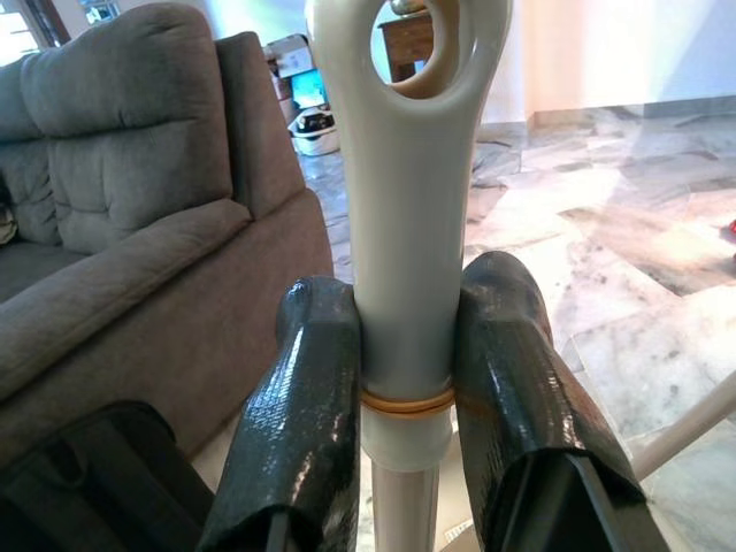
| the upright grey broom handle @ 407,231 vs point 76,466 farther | Point 76,466. |
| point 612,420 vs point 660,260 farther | Point 660,260. |
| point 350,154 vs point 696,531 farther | Point 696,531. |
